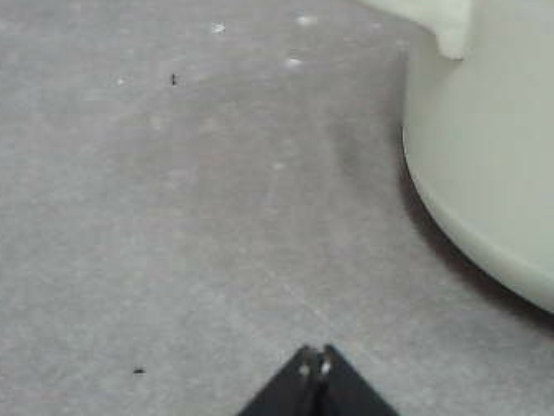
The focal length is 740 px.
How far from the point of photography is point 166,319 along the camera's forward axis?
0.976ft

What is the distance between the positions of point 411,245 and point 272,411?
0.229 meters

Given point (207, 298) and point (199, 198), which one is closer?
point (207, 298)

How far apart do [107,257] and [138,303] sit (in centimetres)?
3.7

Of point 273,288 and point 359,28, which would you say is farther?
point 359,28

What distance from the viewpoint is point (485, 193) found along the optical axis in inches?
10.01

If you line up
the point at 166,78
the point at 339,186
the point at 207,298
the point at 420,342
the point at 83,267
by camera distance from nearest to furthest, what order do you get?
the point at 420,342, the point at 207,298, the point at 83,267, the point at 339,186, the point at 166,78

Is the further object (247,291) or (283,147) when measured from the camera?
(283,147)

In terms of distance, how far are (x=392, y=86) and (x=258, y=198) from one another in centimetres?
13.5

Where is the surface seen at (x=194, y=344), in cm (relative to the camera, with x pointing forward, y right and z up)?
(28.5, -3.1, -5.2)

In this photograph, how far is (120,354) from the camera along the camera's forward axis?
28.4 centimetres

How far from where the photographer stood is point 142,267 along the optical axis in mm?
326

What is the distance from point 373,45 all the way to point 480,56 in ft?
0.900

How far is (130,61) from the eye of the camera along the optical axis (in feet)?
1.669

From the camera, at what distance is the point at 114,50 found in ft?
1.729

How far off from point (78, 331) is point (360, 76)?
249 mm

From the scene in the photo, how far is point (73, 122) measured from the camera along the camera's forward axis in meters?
0.441

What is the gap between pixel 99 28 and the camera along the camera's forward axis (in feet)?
1.846

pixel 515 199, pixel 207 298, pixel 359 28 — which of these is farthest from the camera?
pixel 359 28

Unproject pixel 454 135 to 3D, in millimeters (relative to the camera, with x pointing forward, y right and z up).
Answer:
(261, 63, 26)

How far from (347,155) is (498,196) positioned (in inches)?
5.79

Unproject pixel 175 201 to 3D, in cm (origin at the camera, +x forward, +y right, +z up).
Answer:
(36.6, -4.9, 0.3)

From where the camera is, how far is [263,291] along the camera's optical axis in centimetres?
30.7
